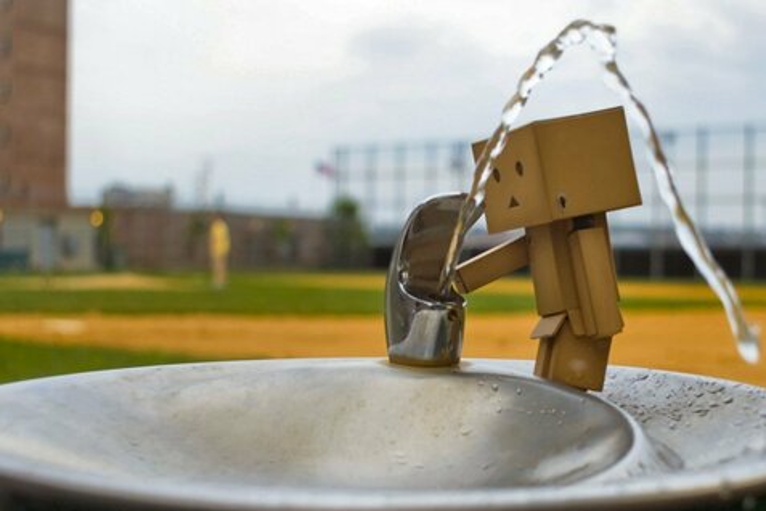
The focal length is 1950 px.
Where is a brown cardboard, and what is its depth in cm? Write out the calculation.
Pixel: (562, 233)
Edge pixels: (562, 118), (569, 384)
Span in the image = √((569 − 562)² + (384 − 118)²) = 266 px
Actual span ≈ 12.1 cm
Depth = focal length × actual span / span in the image = 1950 × 12.1 / 266 = 88.7 cm
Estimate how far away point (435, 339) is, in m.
0.918
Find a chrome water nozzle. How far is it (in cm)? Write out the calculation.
Pixel: (421, 291)
Edge pixels: (419, 365), (432, 196)
Span in the image = √((432 − 419)² + (365 − 196)²) = 169 px
Actual span ≈ 8.1 cm
Depth = focal length × actual span / span in the image = 1950 × 8.1 / 169 = 93.5 cm
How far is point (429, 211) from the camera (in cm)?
93.3
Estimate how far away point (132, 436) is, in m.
0.839
